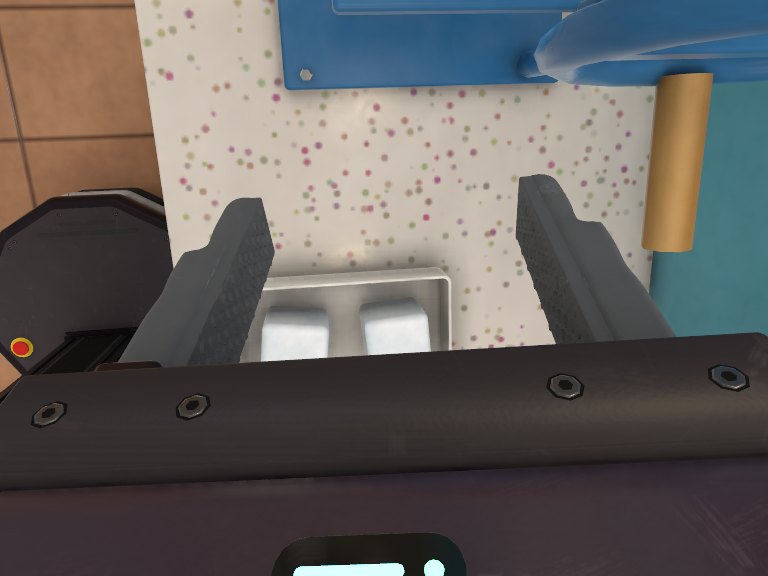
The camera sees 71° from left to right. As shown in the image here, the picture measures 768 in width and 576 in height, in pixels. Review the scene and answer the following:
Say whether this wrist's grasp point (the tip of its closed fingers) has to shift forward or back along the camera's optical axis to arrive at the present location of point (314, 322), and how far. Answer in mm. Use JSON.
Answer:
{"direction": "forward", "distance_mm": 451}

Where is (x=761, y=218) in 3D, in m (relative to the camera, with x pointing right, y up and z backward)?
(0.380, 0.070, -0.540)

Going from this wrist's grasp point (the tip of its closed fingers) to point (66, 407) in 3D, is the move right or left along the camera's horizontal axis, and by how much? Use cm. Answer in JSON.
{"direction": "left", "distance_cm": 4.7}

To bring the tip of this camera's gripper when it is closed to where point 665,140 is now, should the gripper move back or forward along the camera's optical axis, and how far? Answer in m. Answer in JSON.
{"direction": "forward", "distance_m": 0.116}

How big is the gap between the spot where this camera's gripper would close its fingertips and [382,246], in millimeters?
507

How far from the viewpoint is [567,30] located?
0.569 feet

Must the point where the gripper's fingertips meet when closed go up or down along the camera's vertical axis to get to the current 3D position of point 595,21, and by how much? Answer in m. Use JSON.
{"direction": "up", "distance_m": 0.058}

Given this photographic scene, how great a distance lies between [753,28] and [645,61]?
15.5 cm

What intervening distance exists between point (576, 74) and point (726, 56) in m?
0.06

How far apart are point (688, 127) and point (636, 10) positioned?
0.15 m

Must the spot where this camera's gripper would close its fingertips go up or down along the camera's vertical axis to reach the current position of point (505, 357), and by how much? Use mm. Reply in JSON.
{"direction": "down", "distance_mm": 32}

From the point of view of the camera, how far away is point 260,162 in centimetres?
62.4

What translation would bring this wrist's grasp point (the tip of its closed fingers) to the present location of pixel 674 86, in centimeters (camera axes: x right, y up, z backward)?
(14.4, 8.0, -10.7)

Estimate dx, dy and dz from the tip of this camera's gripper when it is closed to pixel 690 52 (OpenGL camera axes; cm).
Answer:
(9.9, 5.6, -1.4)

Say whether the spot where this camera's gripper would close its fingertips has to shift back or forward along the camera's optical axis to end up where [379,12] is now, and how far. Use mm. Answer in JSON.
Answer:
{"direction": "forward", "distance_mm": 260}

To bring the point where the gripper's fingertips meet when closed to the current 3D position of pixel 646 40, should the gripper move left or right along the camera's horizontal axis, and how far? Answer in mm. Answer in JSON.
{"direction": "right", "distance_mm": 70}

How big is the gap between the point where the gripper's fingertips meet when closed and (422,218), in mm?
510

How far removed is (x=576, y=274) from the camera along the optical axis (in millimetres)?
113

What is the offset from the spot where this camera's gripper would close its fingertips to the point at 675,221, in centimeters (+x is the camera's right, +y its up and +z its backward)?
(15.3, 1.4, -12.2)

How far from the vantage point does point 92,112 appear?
4.441 ft
